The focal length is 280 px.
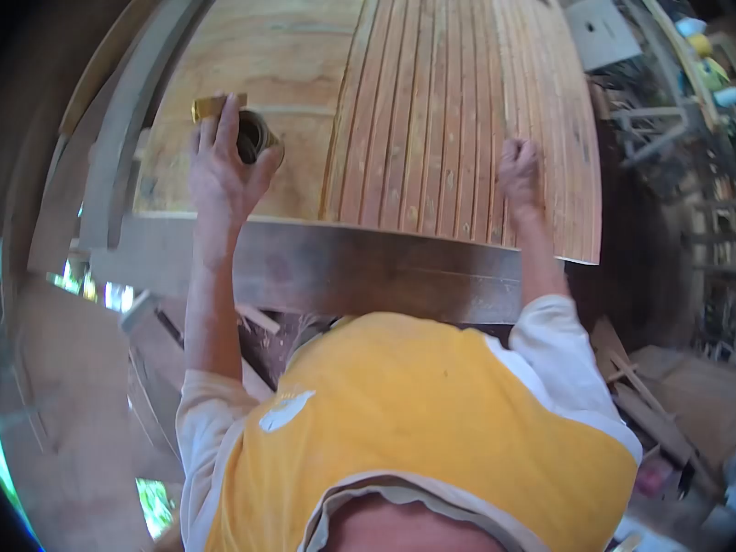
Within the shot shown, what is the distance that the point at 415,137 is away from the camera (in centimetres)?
44.2

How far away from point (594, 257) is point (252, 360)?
1387mm

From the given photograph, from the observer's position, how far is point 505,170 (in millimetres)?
406

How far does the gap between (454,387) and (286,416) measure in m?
0.152

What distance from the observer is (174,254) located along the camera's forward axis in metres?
0.512

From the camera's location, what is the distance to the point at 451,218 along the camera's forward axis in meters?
0.455

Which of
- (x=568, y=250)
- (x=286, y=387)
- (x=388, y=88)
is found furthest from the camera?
(x=568, y=250)

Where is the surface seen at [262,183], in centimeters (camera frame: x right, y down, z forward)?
(-12.2, -10.6, 29.8)

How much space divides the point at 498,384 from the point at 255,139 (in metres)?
0.376

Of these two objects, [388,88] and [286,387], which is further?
[388,88]

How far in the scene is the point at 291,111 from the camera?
416mm

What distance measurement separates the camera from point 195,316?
0.298 metres

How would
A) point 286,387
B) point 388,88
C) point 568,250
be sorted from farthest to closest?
point 568,250 → point 388,88 → point 286,387

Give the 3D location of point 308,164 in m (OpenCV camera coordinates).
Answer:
(-0.098, -0.181, 0.429)

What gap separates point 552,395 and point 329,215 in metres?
0.385

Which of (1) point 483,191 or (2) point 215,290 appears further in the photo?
(1) point 483,191

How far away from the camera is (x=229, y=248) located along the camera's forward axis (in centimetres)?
30.0

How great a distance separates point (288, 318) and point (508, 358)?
121.0 cm

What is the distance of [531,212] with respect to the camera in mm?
400

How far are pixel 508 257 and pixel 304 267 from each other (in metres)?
0.424

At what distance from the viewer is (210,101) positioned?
0.224 meters

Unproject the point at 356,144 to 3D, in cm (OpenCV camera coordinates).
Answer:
(-2.1, -21.7, 43.2)
